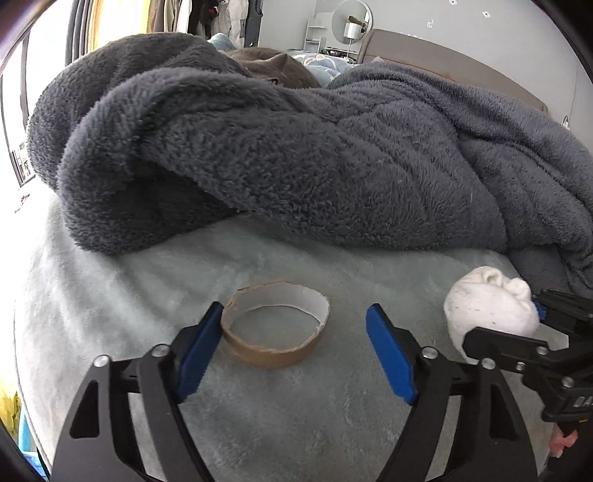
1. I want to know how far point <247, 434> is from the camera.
approx. 75 mm
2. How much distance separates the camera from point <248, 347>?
approx. 92 mm
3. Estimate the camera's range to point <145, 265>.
approx. 136 mm
